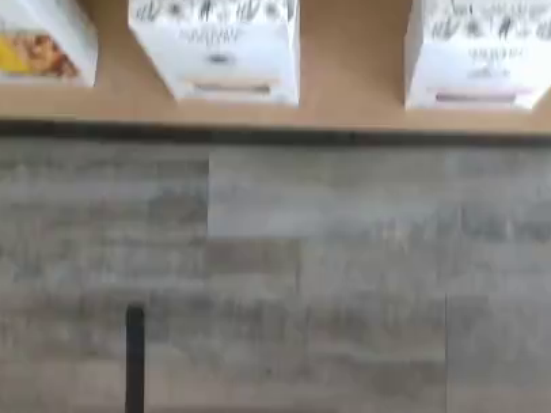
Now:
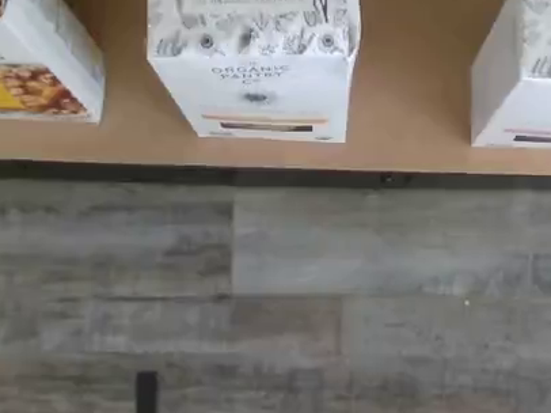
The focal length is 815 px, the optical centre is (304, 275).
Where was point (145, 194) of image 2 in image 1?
[134, 154]
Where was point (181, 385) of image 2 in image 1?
[164, 316]
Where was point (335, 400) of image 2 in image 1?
[294, 328]
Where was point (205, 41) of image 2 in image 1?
[173, 9]
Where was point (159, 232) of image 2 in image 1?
[145, 186]
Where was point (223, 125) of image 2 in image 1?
[195, 86]
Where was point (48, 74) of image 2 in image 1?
[50, 40]
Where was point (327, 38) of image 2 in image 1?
[270, 7]
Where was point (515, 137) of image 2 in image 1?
[436, 97]
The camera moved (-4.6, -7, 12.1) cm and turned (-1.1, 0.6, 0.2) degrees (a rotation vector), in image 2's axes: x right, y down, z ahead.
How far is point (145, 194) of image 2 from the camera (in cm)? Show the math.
Same point in image 1: (134, 154)
Lens distortion: small
Corrected for the turn = (134, 154) rotated by (1.1, -0.6, -0.2) degrees = (124, 138)
Parallax in y = 138 - 194 = -56 px
Pixels from centre = 138 - 275 = -137 px
Depth = (focal length * move down - pixels from centre * move ahead) / parallax = (815 * (-7) - (-137) * 12.1) / (-56) = (-5705 - (-1657.7)) / (-56) = -4047.3 / (-56) = 72.3 cm
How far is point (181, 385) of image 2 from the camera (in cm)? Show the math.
Same point in image 1: (164, 316)
Lens distortion: small
Corrected for the turn = (164, 316) rotated by (1.1, -0.6, -0.2) degrees = (155, 301)
Parallax in y = 301 - 385 = -84 px
Pixels from centre = 301 - 275 = 26 px
Depth = (focal length * move down - pixels from centre * move ahead) / parallax = (815 * (-7) - 26 * 12.1) / (-84) = (-5705 - 314.6) / (-84) = -6019.6 / (-84) = 71.7 cm
